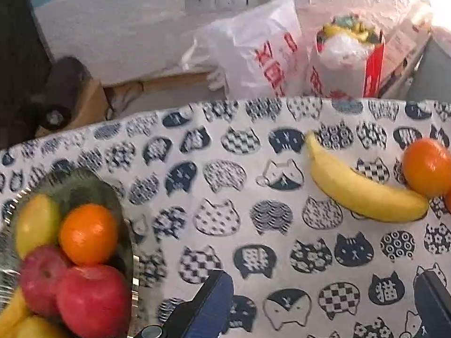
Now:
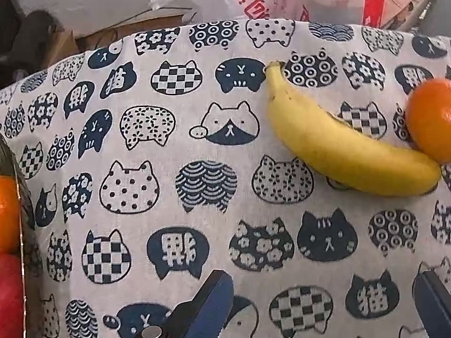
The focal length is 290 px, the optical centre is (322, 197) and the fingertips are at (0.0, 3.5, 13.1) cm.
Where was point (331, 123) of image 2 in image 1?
[352, 175]
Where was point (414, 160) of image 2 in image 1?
[409, 197]
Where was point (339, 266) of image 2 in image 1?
[363, 269]
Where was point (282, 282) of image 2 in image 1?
[326, 280]
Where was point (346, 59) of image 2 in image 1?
[359, 127]
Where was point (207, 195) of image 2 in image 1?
[273, 224]
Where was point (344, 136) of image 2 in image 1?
[361, 184]
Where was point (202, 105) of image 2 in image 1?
[262, 162]
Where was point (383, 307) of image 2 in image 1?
[394, 296]
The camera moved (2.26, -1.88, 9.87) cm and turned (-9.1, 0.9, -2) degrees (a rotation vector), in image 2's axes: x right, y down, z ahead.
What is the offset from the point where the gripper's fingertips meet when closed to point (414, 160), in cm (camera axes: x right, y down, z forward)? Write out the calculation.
Same point in image 1: (409, 197)
Lens distortion: small
Without the rotation = (409, 197) rotated by (9.1, -0.9, 2) degrees = (406, 154)
Disparity in x = 406 - 414 = -8 px, too small to triangulate
Estimated depth ~ 19.8 cm
Right of the camera ~ 6.6 cm
Down from the camera ~ -2.6 cm
From the fingertips = (right, down, depth) - fingertips = (6.6, -2.6, 19.8) - (0.0, 3.5, 13.1) = (6.6, -6.1, 6.7) cm
Between the fingers? no
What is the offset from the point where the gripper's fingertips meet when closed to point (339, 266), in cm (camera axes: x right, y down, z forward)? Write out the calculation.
Same point in image 1: (363, 269)
Lens distortion: small
Without the rotation = (363, 269) rotated by (9.1, -0.9, 2) degrees = (356, 223)
Disparity in y = 223 - 266 = -43 px
Pixels from centre = 223 - 197 = 26 px
Depth = (focal length * move down - pixels from centre * move ahead) / disparity = (290 * (-1.88) - 26 * 9.87) / (-43) = (-545.2 - 256.62) / (-43) = -801.82 / (-43) = 18.6 cm
Right of the camera ~ 1.2 cm
Down from the camera ~ 4.6 cm
From the fingertips = (right, down, depth) - fingertips = (1.2, 4.6, 18.6) - (0.0, 3.5, 13.1) = (1.2, 1.1, 5.5) cm
Between the fingers? no
